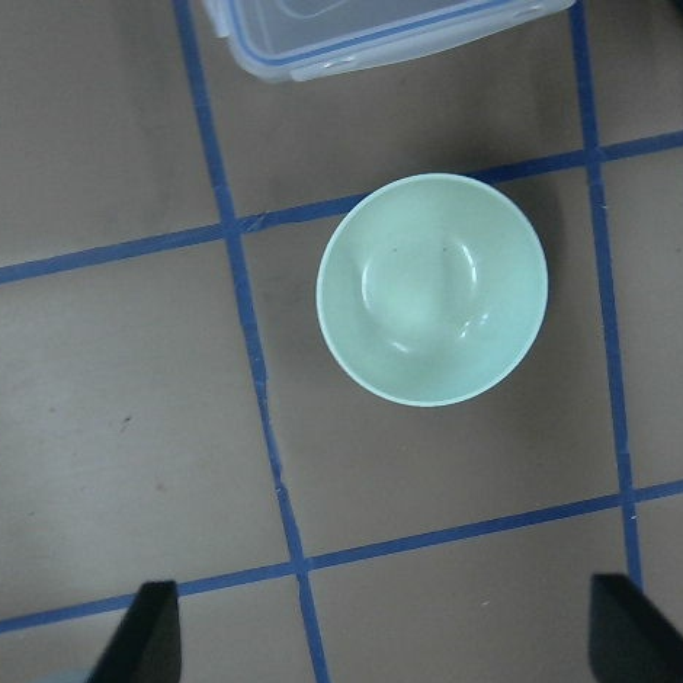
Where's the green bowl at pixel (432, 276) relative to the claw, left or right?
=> right
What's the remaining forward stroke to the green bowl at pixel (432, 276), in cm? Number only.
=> 29.3
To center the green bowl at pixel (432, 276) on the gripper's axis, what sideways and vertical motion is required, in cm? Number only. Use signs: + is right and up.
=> 5.4, 7.3
